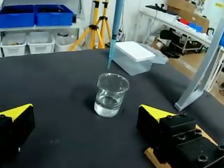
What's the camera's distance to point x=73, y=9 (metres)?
1.941 metres
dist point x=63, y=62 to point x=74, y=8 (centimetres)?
184.8 centimetres
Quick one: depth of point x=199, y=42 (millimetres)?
3238 millimetres
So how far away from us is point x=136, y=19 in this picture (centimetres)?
271.4 centimetres
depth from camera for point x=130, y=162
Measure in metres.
0.250 metres
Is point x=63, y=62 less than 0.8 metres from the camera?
yep
